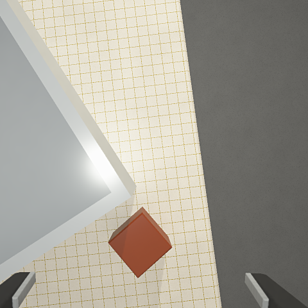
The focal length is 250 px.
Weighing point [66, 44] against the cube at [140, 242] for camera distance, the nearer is the cube at [140, 242].
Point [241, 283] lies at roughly 92 centimetres from the camera.
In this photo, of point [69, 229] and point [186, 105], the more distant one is point [186, 105].
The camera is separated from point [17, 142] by 20 centimetres.
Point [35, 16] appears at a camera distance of 21 centimetres.
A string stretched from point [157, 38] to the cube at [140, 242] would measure 16 centimetres.
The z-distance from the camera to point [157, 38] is 22 centimetres.
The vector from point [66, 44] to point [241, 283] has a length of 98 centimetres.
